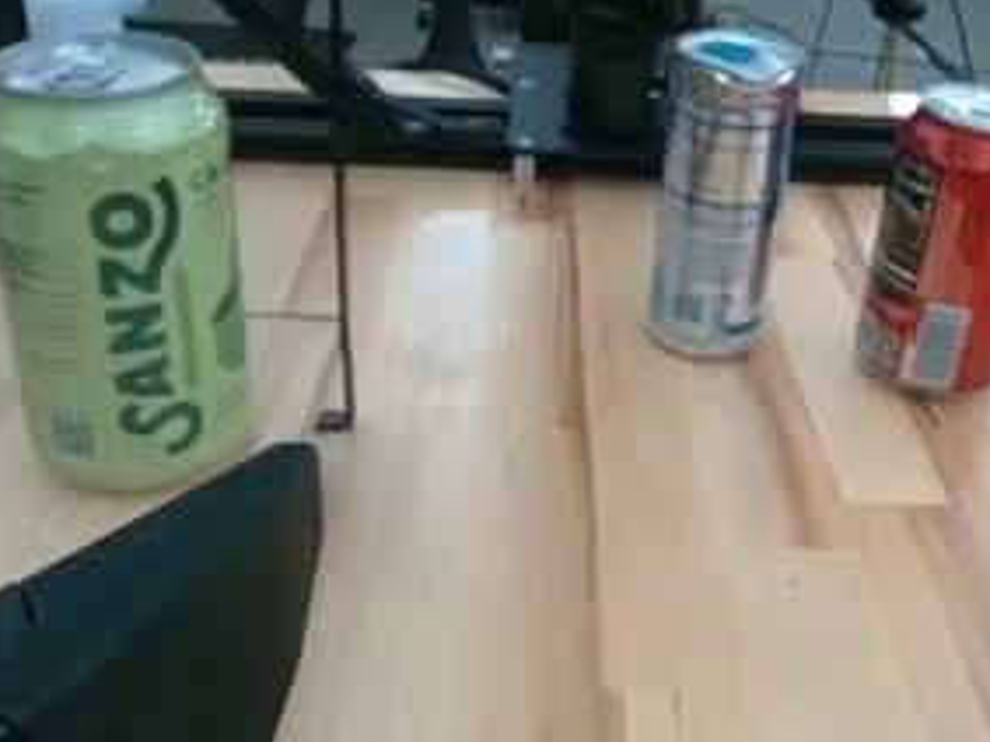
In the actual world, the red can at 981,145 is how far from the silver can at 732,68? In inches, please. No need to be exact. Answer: 4 inches
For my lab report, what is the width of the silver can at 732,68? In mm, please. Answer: 50 millimeters
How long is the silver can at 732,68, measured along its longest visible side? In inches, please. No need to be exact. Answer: 5 inches
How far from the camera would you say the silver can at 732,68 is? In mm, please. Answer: 452 millimeters
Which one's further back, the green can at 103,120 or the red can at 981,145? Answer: the red can
